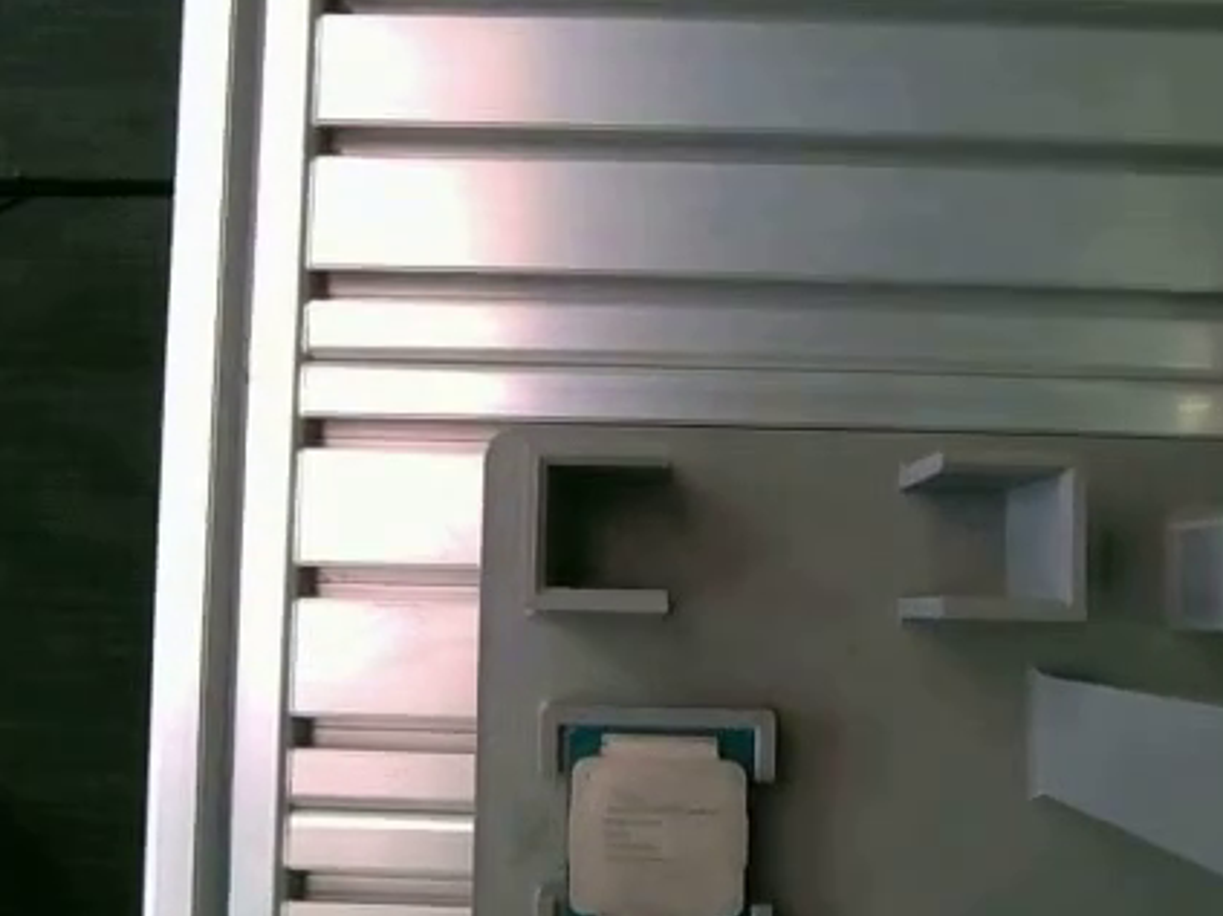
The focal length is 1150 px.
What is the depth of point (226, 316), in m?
0.309
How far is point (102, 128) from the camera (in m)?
1.192
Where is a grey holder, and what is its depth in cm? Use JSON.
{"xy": [1024, 501], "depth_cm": 28.1}
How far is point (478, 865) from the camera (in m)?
0.292
